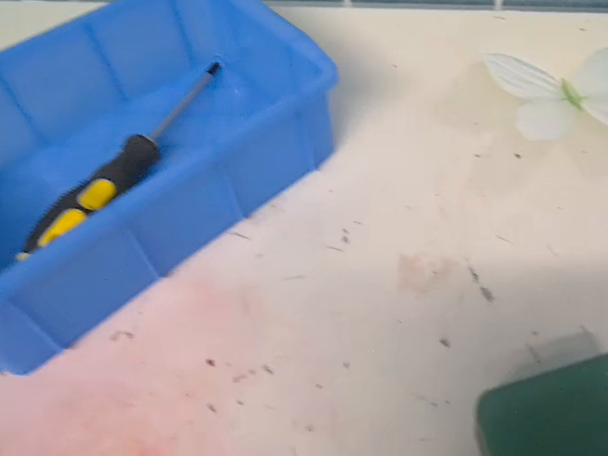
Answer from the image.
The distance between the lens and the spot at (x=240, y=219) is 337 mm.
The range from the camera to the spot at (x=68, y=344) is 315 mm.
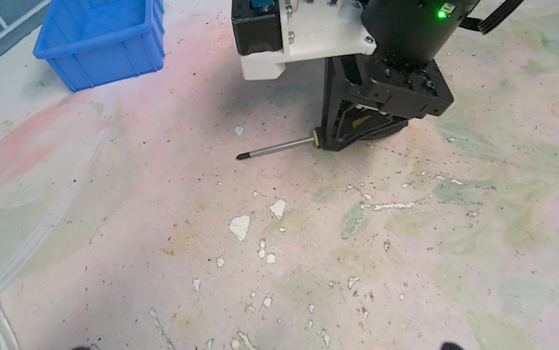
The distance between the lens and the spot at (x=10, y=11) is 482 mm.
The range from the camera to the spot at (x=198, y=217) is 295 mm.
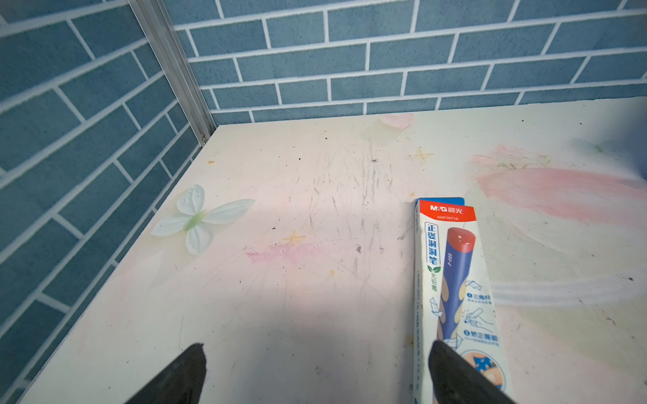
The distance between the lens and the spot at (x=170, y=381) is 71 mm.
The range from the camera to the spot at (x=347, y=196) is 260 mm.
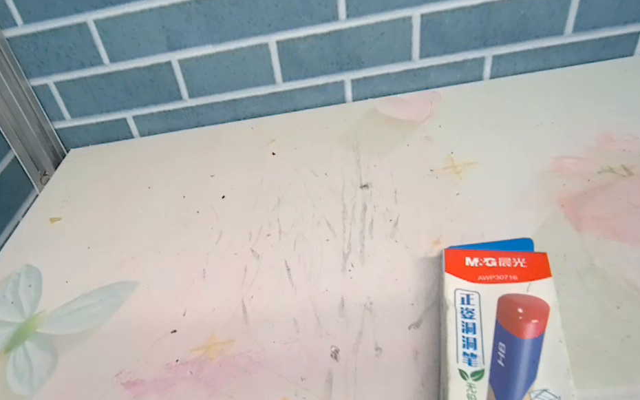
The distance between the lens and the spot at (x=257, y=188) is 336 mm.
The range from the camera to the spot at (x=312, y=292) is 248 mm.
